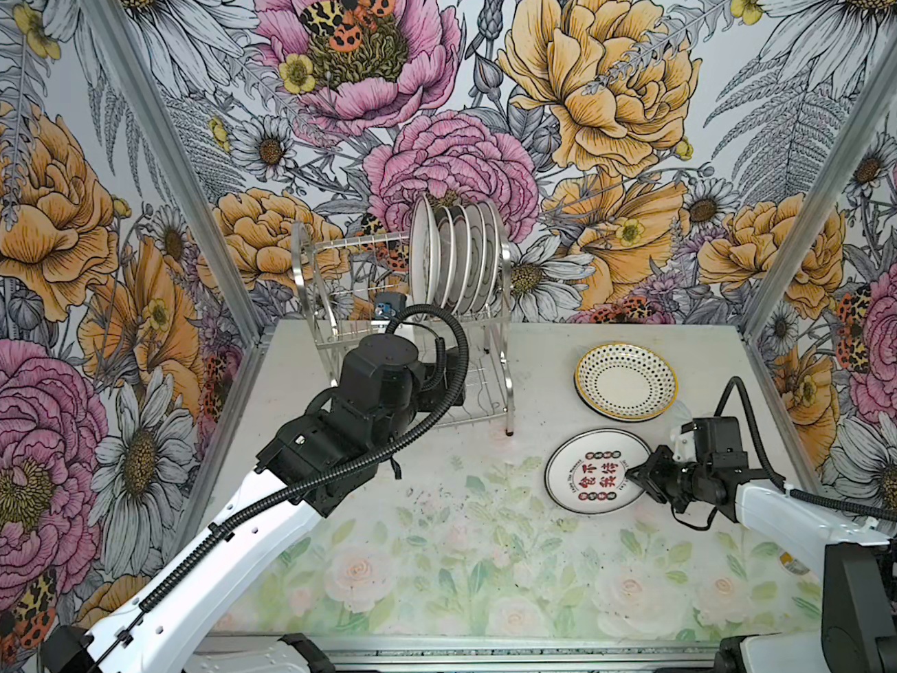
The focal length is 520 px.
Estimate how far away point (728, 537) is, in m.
0.916
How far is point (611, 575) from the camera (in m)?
0.879
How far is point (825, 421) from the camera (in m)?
1.022
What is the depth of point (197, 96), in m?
0.876
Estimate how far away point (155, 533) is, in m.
0.910
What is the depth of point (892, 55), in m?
0.811
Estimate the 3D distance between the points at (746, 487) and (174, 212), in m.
1.048
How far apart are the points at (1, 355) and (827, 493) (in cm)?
132.6
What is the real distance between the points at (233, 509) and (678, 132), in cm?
92.1
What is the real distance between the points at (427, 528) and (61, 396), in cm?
57.4
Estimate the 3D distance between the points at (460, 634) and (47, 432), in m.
0.640
